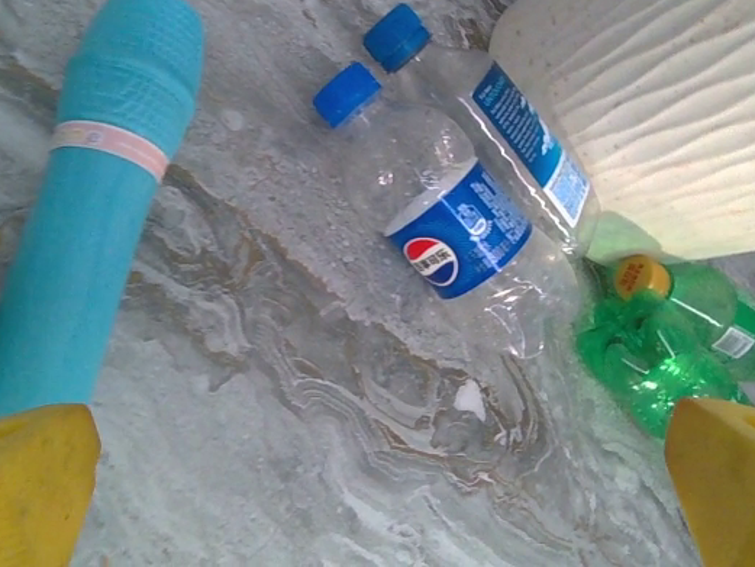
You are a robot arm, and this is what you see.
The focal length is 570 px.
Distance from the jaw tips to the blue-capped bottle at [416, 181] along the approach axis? It's 16.0 cm.
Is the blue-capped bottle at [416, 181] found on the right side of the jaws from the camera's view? Yes
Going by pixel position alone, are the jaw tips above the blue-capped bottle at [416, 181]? No.
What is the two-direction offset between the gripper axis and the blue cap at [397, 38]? It's 0.9 cm to the right and 3.2 cm up in the gripper's frame.
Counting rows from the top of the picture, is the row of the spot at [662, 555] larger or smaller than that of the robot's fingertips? The row number is larger for the spot at [662, 555].
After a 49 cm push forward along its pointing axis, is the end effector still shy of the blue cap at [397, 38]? No
